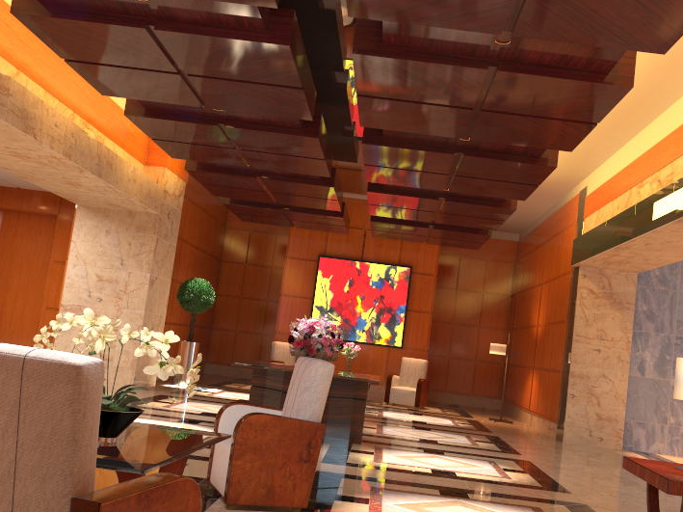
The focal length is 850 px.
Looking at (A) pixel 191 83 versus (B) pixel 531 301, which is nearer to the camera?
(A) pixel 191 83

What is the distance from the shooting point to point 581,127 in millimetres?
7634

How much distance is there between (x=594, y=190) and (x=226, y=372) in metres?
10.6

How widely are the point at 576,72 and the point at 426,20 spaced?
145cm

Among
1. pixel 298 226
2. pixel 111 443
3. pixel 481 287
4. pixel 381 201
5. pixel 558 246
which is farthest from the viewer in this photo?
pixel 481 287

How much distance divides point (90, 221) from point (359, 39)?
325 inches

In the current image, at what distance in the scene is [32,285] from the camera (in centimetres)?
1527

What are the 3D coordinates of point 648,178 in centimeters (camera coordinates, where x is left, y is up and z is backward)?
(-365, 92, -996)

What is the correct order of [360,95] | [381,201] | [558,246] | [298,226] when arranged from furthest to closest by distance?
[298,226] → [558,246] → [381,201] → [360,95]

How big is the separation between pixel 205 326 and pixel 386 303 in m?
4.41

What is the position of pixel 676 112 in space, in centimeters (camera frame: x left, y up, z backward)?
(-369, 158, -920)

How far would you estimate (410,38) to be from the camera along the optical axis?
6.28 metres

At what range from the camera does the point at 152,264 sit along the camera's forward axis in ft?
44.5

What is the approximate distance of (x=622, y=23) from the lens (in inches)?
207

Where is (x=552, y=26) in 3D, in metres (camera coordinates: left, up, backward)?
(-1.37, 1.49, -5.46)

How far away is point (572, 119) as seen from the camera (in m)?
7.40

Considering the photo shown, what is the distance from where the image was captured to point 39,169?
1062 cm

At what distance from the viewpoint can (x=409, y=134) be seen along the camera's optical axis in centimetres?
909

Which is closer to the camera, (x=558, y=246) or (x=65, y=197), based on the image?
(x=65, y=197)

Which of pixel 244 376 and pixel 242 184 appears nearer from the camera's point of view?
pixel 242 184

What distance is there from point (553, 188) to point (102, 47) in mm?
9310

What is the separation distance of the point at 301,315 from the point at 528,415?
16.8 feet

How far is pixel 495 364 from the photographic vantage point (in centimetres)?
1984
